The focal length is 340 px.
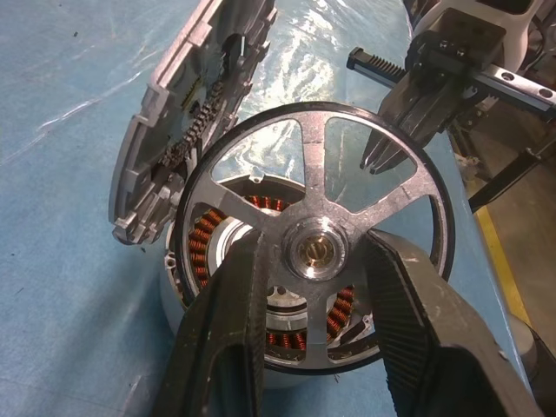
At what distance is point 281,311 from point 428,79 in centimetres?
14.7

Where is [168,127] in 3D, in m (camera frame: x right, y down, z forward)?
(-0.030, -0.023, 0.091)

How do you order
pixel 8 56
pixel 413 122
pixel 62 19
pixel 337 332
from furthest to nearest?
1. pixel 62 19
2. pixel 8 56
3. pixel 413 122
4. pixel 337 332

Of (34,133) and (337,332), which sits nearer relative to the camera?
(337,332)

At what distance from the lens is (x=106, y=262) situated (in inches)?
6.01

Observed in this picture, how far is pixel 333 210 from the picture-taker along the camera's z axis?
93 millimetres

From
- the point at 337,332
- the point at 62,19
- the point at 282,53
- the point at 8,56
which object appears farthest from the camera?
the point at 282,53

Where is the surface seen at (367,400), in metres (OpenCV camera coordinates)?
(0.040, 0.087, 0.155)

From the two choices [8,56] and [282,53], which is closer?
[8,56]

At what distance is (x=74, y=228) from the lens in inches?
6.21

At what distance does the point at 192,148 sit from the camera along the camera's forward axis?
12.0 cm

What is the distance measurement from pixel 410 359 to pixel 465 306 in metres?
0.01

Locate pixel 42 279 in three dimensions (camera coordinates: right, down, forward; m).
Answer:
(-0.098, 0.028, 0.139)

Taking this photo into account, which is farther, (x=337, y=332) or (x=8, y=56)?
(x=8, y=56)

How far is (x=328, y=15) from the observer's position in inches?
19.45

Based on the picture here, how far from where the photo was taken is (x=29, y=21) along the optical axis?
242mm

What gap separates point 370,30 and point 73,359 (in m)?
0.56

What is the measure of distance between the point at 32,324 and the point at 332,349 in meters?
0.11

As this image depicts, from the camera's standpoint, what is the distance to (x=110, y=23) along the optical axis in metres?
0.28

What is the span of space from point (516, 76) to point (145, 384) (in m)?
0.22

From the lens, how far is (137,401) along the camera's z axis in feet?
0.41

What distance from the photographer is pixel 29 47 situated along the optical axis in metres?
0.23

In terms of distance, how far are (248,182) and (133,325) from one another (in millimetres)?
78
